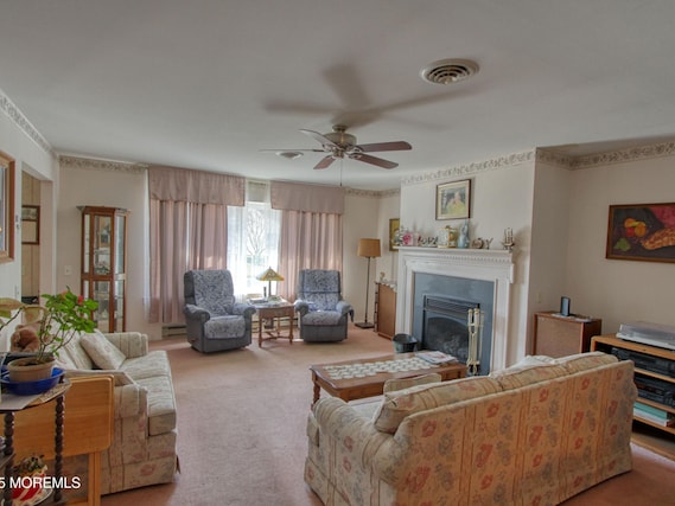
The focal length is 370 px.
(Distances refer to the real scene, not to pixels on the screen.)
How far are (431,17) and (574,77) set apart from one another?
1.05m

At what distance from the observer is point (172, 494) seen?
7.08ft

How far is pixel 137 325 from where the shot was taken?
514cm

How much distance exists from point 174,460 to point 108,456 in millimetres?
356

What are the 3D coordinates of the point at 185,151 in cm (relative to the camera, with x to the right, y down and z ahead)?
(-168, -113, 415)

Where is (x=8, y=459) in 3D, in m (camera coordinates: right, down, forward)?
(-1.38, 0.87, 1.59)

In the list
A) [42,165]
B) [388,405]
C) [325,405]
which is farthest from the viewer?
[42,165]

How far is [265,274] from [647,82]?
14.9ft

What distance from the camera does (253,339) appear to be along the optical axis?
18.0 feet

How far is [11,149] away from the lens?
2.81 metres

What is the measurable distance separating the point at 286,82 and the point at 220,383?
2.93m

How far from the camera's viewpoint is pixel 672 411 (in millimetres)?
2615

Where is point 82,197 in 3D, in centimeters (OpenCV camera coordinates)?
(-322, -70, 475)

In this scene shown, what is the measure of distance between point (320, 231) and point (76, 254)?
341cm

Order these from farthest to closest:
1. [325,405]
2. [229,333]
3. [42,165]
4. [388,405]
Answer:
[229,333]
[42,165]
[325,405]
[388,405]

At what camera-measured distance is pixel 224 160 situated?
4.60m

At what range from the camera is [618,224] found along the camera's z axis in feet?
11.5

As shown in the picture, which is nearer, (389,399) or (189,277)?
(389,399)

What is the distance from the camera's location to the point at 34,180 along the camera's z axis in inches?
184

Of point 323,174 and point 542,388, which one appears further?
point 323,174

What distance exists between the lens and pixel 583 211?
3771mm

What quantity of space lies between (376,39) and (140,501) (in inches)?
108

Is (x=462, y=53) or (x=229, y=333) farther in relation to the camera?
(x=229, y=333)
